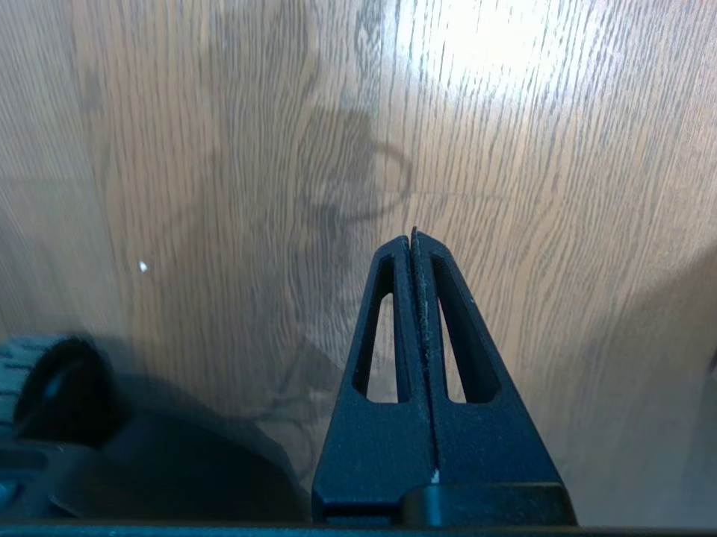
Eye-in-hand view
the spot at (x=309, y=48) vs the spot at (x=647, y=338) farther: The spot at (x=647, y=338)
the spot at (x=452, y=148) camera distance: 41.2 centimetres
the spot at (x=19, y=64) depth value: 40.1 centimetres
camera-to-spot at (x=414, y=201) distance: 43.2 centimetres
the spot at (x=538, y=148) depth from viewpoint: 40.9 centimetres
